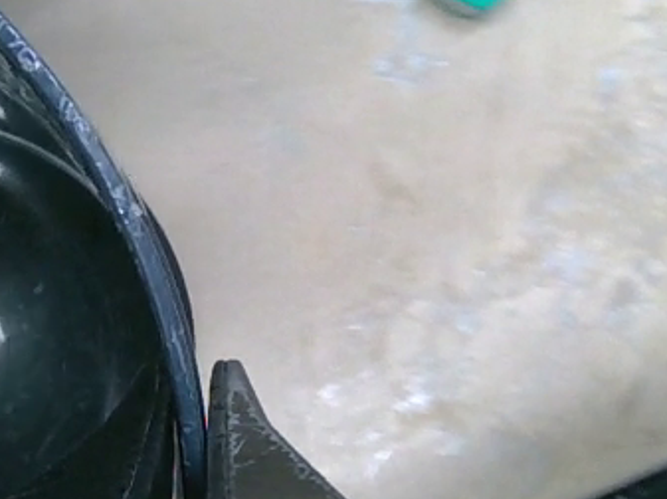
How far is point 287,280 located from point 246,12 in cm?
13.2

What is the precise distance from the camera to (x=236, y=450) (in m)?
0.096

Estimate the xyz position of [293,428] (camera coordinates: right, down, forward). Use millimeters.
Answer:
(-20, 89, 382)

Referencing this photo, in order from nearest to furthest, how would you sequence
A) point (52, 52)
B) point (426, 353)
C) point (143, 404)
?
point (143, 404), point (52, 52), point (426, 353)

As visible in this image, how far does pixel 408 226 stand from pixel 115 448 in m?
0.311

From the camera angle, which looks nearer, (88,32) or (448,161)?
(88,32)

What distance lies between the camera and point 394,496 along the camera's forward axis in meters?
0.397

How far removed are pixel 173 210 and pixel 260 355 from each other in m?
0.082

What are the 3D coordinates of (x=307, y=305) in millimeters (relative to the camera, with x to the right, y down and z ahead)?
(-14, 28, 383)

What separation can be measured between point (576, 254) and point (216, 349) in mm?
196

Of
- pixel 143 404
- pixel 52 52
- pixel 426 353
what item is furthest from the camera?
pixel 426 353

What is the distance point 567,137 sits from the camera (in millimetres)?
420

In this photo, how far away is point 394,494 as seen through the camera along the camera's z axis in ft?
1.301

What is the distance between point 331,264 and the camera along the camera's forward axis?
38.6 centimetres

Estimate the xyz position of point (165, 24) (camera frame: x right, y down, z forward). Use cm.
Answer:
(-8.1, -10.8, 36.3)

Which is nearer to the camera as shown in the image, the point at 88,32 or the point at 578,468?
the point at 88,32

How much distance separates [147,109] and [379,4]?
0.128 m

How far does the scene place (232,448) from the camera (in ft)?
0.317

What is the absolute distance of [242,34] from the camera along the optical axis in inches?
14.69

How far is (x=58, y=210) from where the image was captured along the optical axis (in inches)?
7.31

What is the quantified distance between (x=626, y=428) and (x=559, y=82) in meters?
0.188

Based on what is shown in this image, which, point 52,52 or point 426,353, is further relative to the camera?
point 426,353

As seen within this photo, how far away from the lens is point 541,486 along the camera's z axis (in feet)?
1.371
